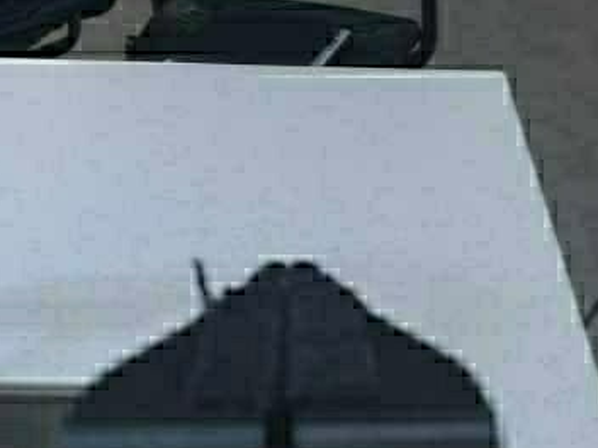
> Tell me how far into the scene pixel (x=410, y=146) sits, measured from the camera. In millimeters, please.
915 millimeters
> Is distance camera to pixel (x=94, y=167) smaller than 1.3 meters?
yes
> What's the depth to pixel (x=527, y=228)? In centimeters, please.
80.8 centimeters
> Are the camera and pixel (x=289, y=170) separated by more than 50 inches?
no
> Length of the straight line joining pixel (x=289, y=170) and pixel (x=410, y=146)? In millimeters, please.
107 millimeters
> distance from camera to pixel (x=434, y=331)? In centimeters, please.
71.0 centimeters
